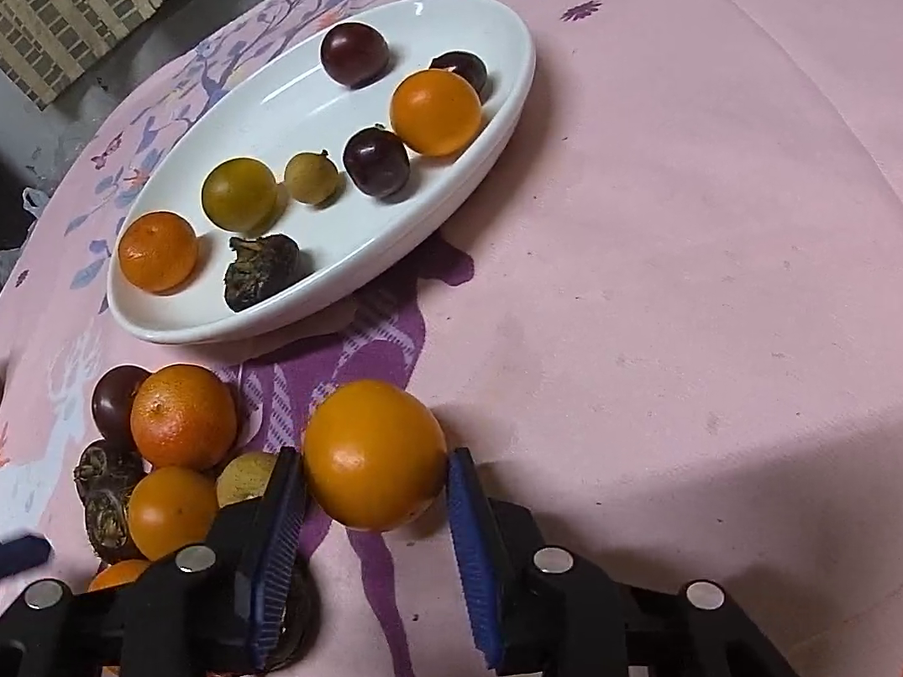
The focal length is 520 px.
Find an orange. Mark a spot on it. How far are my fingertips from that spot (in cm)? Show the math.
Where the fingertips would meet: pixel (380, 474), depth ≈ 12.9 cm
Orange: pixel (374, 455), depth ≈ 11.2 cm
Ahead = object depth - fingertip depth = 11.2 - 12.9 = -1.7 cm
Right of the fingertips ≈ -0.2 cm
Down from the fingertips ≈ -0.9 cm
Distance = sqrt(ahead^2 + right^2 + down^2) = sqrt((-1.7)^2 + (-0.2)^2 + (-0.9)^2) = 1.9 cm
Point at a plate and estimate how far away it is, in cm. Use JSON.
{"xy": [508, 113], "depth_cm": 16.3}
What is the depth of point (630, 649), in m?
0.06
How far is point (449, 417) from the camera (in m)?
0.15
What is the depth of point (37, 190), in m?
1.16
